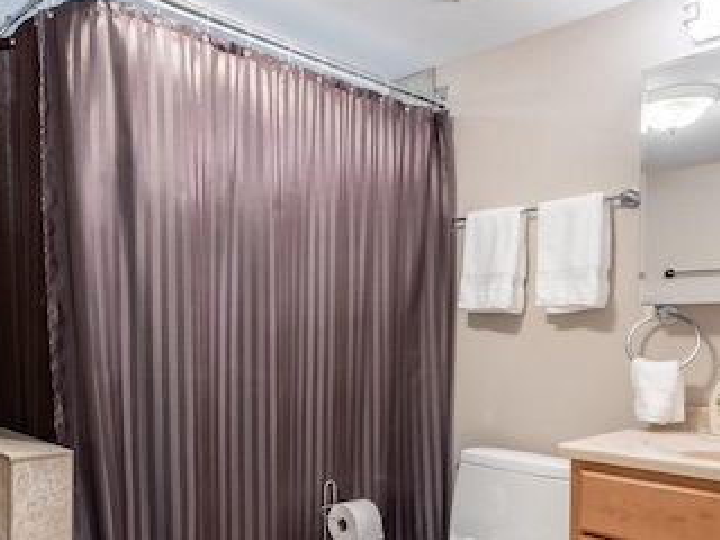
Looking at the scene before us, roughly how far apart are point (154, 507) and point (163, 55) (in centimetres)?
119

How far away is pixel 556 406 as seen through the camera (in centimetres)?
243

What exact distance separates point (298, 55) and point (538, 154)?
909mm

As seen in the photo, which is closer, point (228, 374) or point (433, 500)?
point (228, 374)

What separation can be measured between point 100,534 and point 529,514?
1.35m

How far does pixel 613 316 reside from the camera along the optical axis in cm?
236

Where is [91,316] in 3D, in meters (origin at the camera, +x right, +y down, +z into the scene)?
(-0.65, 0.11, 1.54)

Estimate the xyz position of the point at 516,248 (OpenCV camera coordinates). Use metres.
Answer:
(0.52, -0.06, 2.52)

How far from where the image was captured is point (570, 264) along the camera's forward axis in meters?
2.38

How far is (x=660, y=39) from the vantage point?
7.66 feet

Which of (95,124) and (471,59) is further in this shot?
(471,59)

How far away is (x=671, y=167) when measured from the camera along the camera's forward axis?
224 centimetres

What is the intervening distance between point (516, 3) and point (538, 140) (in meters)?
0.46

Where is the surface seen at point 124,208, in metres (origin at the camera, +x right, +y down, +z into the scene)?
(-0.60, -0.16, 1.66)

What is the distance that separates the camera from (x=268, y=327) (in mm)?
2001

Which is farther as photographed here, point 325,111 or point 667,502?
point 325,111

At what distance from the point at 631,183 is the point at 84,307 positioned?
1724mm

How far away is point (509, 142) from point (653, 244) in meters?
0.64

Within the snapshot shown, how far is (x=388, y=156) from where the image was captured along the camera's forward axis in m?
2.48

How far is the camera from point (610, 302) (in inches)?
93.1

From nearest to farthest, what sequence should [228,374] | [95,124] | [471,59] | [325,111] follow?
[95,124]
[228,374]
[325,111]
[471,59]

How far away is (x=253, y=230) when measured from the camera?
77.8 inches

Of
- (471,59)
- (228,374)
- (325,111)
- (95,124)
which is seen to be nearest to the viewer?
(95,124)
